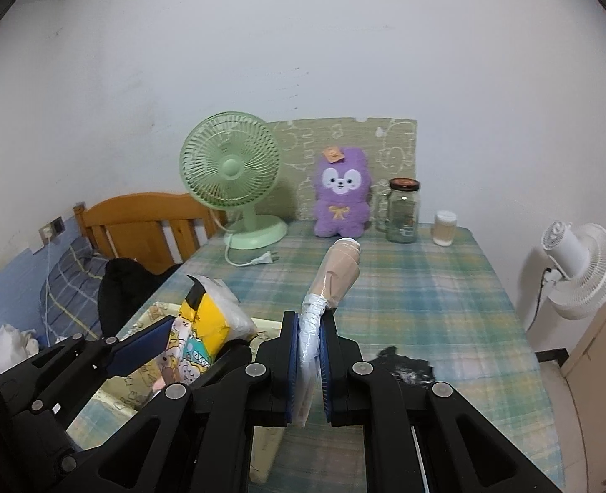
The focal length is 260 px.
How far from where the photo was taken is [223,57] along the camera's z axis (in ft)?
1.76

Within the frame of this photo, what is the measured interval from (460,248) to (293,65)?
59.8 cm

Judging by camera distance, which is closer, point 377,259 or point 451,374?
point 451,374

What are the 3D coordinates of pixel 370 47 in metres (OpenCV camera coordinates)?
(0.159, -0.477, 0.462)

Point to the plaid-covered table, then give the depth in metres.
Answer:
(433, 292), 0.406 metres

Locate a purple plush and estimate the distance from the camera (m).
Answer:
(342, 192), 0.571 m

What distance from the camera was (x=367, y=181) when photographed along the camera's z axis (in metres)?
0.58

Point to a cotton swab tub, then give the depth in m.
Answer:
(445,228), 0.520 m

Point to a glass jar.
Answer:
(402, 211)

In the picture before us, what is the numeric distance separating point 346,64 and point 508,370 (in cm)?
68.5

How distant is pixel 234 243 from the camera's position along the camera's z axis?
623 mm

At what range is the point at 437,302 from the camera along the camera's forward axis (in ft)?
1.26

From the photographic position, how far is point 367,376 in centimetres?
7.1

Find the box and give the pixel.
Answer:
[154,313]

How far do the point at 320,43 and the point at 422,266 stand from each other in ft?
1.88

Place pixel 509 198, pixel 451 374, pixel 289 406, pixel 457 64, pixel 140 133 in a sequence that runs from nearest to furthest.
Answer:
pixel 289 406
pixel 451 374
pixel 457 64
pixel 509 198
pixel 140 133

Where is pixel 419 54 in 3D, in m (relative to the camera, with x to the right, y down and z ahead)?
(0.275, -0.461, 0.441)

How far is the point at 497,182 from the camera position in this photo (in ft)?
1.75

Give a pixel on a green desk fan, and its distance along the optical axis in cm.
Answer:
(233,175), 48.4 cm

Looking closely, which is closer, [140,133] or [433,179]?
[433,179]

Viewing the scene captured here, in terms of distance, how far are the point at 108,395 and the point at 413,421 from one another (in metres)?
0.27

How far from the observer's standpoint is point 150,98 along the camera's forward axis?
2.057 feet

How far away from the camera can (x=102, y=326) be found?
2.150 ft
